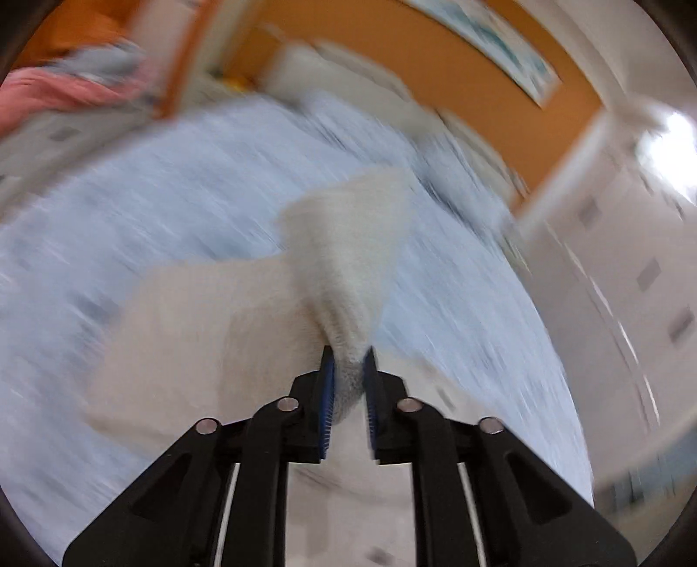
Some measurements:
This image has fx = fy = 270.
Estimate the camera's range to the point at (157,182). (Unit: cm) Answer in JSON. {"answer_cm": 38.9}
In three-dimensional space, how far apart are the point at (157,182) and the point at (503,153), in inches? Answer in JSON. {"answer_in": 76.8}
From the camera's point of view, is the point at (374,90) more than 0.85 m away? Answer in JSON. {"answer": true}
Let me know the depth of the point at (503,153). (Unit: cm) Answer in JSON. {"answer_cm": 148.0}
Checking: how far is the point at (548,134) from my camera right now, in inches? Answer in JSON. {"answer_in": 50.8}
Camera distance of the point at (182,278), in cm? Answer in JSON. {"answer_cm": 31.1}
